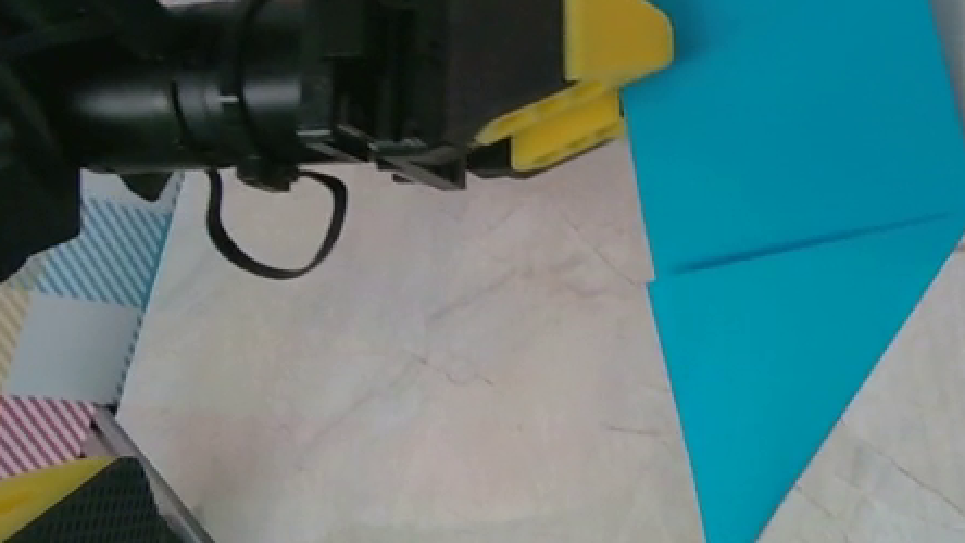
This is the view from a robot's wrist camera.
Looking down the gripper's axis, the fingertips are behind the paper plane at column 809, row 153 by 0.155 m.
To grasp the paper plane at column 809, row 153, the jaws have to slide right.
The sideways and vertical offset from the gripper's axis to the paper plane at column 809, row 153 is 0.070 m right and 0.029 m down.
